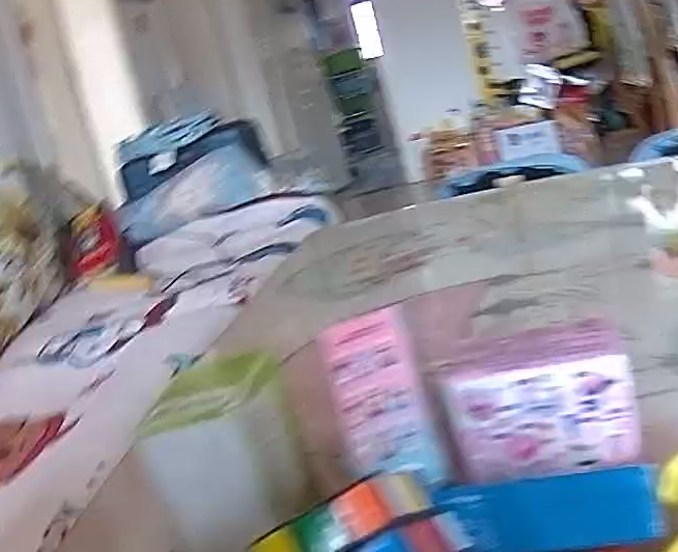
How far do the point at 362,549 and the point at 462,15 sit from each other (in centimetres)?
401.7

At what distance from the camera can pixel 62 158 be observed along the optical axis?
8.772ft

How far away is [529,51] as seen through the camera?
3869mm

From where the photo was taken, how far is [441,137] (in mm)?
4029

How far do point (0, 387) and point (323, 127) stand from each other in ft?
12.75

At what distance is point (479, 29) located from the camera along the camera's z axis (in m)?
3.90

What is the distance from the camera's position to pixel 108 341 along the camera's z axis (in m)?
1.18

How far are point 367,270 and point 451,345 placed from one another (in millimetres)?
260

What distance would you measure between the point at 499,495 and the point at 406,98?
3980 mm

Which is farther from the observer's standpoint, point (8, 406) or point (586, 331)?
point (8, 406)

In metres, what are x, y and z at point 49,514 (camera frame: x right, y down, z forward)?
(-0.268, 0.197, 0.642)

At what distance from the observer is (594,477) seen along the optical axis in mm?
224

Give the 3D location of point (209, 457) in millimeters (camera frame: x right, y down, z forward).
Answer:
(-51, 67, 290)

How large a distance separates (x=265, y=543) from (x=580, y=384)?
12.3 centimetres

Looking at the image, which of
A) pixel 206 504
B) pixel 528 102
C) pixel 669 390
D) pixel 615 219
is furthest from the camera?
pixel 528 102

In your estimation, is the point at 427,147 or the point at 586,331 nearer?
the point at 586,331

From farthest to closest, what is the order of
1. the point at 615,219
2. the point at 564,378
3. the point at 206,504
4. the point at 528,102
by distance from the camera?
the point at 528,102, the point at 615,219, the point at 206,504, the point at 564,378

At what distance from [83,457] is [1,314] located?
691 mm

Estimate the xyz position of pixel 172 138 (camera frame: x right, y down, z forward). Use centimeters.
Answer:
(-43.5, -36.1, 195.8)

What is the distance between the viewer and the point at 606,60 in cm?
381.6

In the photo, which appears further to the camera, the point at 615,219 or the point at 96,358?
the point at 96,358

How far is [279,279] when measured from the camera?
0.83 metres

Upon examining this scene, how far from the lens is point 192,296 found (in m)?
1.26
